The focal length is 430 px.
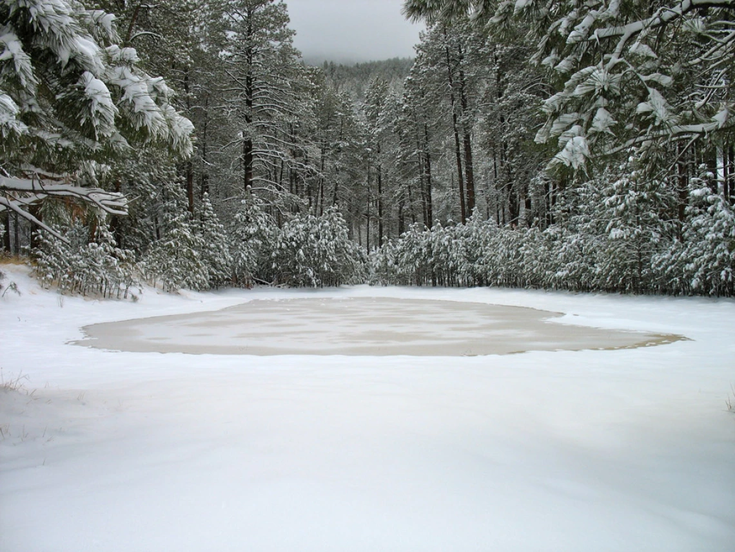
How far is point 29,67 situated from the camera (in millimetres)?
2174

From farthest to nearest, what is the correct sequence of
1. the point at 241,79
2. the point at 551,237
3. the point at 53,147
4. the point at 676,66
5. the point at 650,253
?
the point at 241,79
the point at 551,237
the point at 650,253
the point at 676,66
the point at 53,147

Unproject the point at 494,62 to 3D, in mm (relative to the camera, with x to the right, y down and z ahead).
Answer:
(5844, -9765, 19734)

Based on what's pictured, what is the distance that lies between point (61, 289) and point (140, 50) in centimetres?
754

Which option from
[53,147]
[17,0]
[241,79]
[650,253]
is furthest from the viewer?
[241,79]

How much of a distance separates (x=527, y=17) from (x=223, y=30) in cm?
1930

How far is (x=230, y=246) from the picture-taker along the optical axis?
1884 centimetres

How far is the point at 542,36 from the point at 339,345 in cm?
434

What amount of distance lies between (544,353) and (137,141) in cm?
473

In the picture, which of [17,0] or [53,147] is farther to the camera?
[53,147]

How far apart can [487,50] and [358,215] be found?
17.2 meters

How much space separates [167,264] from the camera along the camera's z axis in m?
14.0

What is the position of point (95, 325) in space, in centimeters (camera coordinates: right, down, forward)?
(-531, 96, 841)

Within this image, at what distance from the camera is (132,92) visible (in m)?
2.60

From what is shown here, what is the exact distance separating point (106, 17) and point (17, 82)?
1260 mm

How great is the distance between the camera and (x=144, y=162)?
1380 centimetres

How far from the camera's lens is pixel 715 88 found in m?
3.15

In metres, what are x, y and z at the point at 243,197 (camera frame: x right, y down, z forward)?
(-5.77, -3.63, 19.98)

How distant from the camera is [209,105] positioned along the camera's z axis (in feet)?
63.4

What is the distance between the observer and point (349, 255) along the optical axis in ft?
65.8

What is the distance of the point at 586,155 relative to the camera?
8.79ft

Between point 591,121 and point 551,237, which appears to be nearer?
point 591,121

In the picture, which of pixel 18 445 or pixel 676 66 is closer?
pixel 18 445
